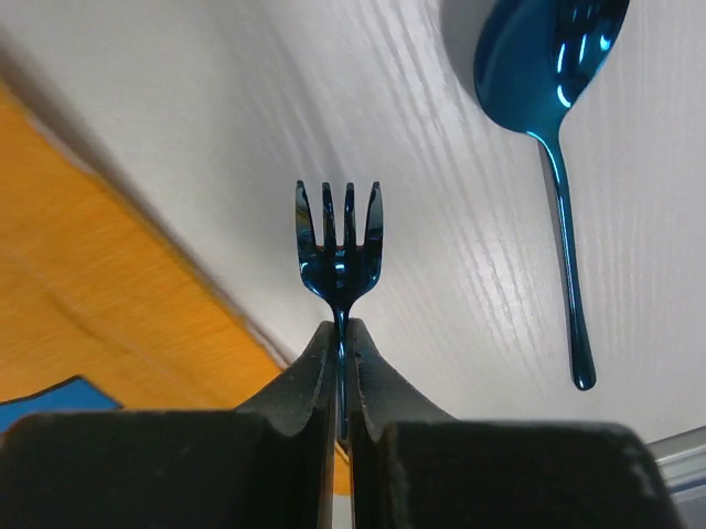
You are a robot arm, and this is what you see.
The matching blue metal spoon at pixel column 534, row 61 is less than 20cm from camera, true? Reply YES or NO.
YES
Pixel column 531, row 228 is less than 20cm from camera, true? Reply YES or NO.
YES
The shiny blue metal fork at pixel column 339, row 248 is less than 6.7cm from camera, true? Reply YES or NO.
NO
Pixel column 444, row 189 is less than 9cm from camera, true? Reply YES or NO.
NO
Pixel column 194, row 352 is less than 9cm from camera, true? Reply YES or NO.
NO
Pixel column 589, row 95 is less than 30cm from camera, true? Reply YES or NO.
YES
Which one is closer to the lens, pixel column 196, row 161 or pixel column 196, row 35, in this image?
Looks like pixel column 196, row 35.
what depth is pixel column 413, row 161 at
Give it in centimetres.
Looks like 13.5cm.
